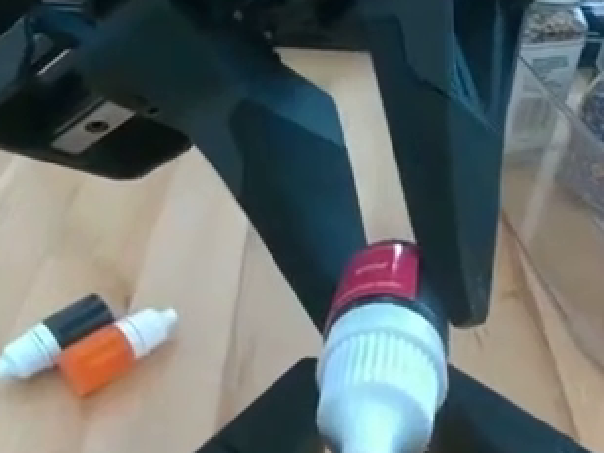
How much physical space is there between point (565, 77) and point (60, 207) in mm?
276

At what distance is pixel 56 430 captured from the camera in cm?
23.3

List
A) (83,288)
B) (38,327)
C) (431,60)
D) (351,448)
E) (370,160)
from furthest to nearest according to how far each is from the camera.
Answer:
(370,160) → (83,288) → (38,327) → (431,60) → (351,448)

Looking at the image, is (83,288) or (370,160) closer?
(83,288)

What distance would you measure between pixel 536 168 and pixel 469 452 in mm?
323

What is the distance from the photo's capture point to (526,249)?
0.319 metres

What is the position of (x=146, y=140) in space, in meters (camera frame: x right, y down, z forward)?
(-0.045, -0.024, 0.188)

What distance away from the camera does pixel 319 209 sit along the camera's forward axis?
0.124 m

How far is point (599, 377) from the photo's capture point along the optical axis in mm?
260

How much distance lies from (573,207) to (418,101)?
0.269 meters

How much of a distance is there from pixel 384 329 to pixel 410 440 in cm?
1.6

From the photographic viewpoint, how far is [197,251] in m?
0.314

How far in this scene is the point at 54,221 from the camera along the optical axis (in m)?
0.329

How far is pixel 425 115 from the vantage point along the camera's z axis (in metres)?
0.106

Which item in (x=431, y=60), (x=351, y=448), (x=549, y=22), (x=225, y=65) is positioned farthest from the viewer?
(x=549, y=22)

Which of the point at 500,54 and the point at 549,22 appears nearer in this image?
the point at 500,54

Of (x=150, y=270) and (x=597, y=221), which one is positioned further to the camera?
(x=597, y=221)

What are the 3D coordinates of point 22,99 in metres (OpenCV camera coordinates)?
(-0.067, -0.030, 0.157)

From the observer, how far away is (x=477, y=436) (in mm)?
75

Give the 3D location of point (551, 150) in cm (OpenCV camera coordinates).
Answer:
(14.4, -4.3, 36.6)

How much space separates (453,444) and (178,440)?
6.71 inches

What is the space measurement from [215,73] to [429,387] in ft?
0.252

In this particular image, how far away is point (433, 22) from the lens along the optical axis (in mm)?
105
